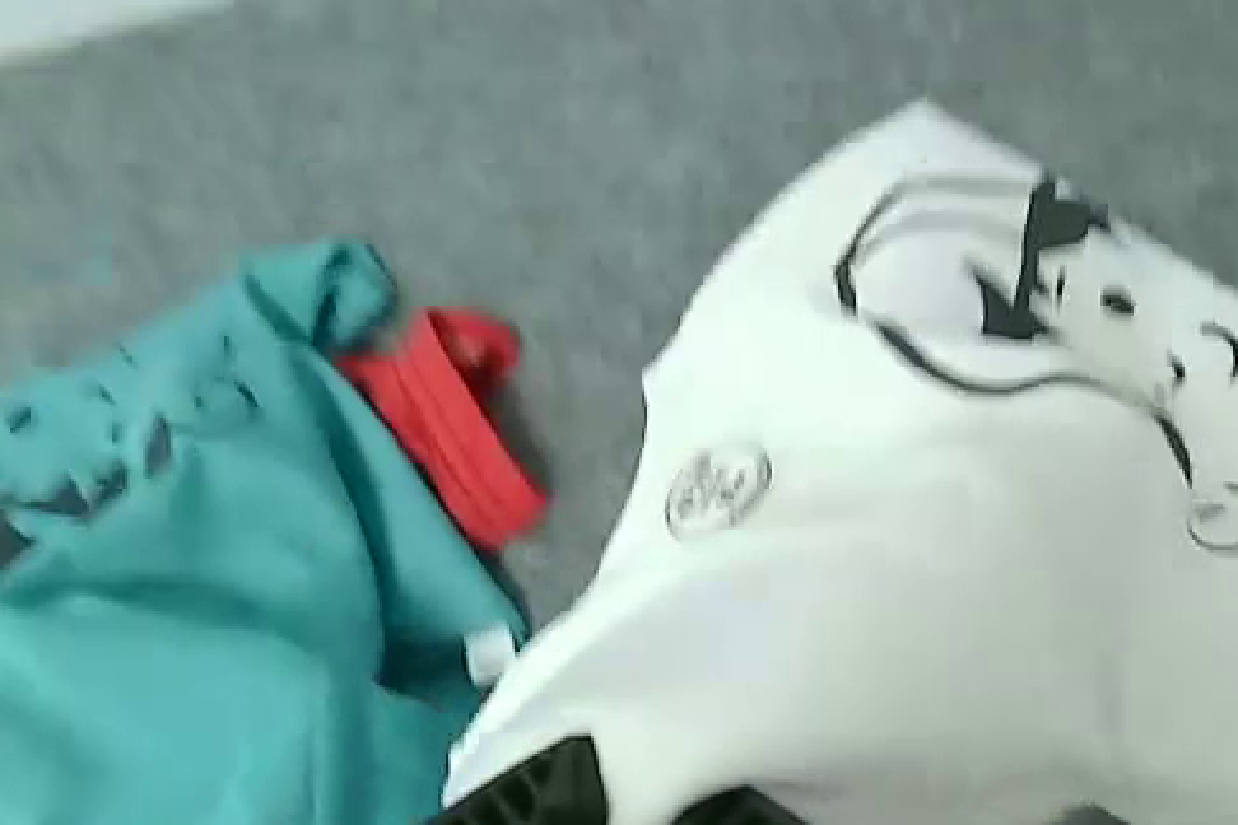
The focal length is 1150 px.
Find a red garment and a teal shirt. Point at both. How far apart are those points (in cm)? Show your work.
Red garment: pixel (441, 416), depth ≈ 33.7 cm
Teal shirt: pixel (123, 650), depth ≈ 26.4 cm
Offset in the image plane ≈ 8.6 cm
Depth offset = 33.7 − 26.4 = 7.3 cm
Total distance = √(offset in the image plane² + depth offset²) = √(8.6² + 7.3²) = 11.3 cm
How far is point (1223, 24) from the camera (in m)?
0.357
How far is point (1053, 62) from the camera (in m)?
0.364
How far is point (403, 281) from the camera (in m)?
0.383
